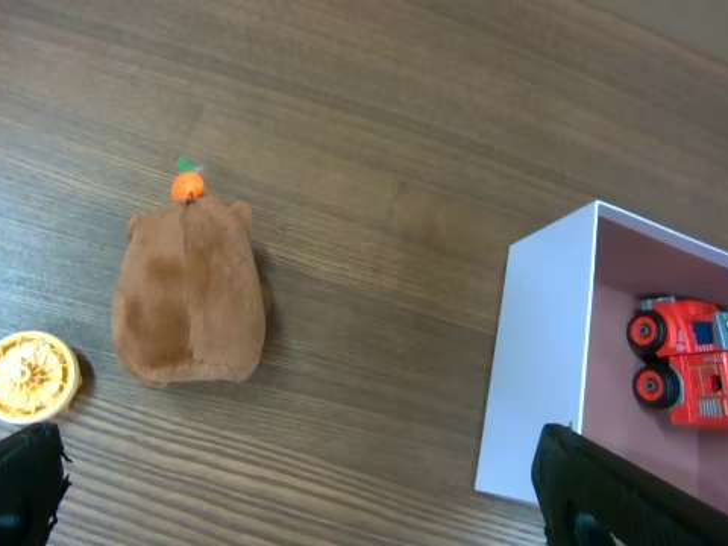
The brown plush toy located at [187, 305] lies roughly 0.167 m from the fingertips.
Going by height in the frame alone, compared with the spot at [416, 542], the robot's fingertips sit higher.
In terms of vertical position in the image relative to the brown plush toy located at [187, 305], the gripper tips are further down.
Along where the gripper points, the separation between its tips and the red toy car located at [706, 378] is 0.206 m.
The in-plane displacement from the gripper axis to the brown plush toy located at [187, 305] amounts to 0.058 m left and 0.052 m down.
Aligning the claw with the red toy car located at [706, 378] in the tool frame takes 0.285 m right and 0.144 m down.
